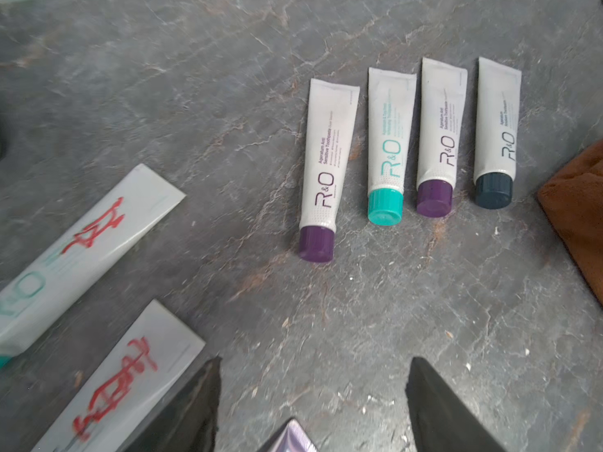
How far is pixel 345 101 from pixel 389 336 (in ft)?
0.63

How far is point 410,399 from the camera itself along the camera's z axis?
0.09 metres

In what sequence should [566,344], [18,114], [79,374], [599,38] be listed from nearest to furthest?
[79,374]
[566,344]
[18,114]
[599,38]

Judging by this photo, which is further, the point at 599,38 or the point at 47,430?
the point at 599,38

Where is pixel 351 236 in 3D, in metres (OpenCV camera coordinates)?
(0.042, 0.008, 0.228)

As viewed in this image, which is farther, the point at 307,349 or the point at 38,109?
the point at 38,109

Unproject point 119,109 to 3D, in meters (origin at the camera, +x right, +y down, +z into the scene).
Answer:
(-0.156, -0.094, 0.243)

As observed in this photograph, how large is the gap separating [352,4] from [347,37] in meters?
0.04

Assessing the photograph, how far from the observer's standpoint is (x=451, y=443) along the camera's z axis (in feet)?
0.21

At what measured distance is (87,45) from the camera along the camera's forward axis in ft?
0.85

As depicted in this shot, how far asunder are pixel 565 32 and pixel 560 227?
0.794ft

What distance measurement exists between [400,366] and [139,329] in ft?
0.61

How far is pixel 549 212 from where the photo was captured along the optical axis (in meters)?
0.24

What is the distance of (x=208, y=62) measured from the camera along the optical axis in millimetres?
263

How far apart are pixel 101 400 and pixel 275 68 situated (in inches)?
10.90

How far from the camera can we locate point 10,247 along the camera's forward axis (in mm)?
206

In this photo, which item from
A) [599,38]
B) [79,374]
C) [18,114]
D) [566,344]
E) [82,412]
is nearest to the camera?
[82,412]

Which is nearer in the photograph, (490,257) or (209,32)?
(490,257)

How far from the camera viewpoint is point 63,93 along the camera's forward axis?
0.24m

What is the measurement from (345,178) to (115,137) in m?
0.20

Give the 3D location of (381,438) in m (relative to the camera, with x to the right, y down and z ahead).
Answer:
(0.055, 0.137, 0.187)

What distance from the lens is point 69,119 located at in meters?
0.24

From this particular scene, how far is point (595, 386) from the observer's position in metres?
0.21
